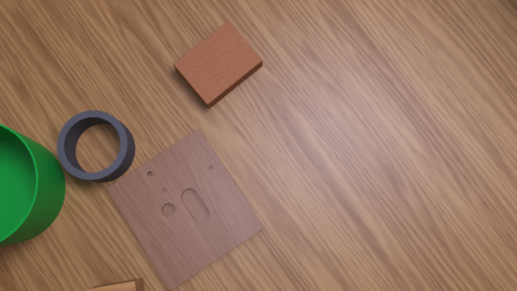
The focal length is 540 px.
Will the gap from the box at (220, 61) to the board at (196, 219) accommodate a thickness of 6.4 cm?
No

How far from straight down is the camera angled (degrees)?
9

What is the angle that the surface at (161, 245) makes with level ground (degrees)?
0

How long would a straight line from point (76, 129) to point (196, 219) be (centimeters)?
20.9

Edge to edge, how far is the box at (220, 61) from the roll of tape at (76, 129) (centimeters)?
10.8

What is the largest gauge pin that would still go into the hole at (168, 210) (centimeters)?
2.0

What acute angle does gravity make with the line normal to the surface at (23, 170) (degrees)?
0

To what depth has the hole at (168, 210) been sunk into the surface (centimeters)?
0.8

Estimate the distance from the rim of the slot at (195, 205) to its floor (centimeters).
0.8

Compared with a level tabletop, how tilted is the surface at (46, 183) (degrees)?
88

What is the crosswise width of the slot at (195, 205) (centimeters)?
2.4

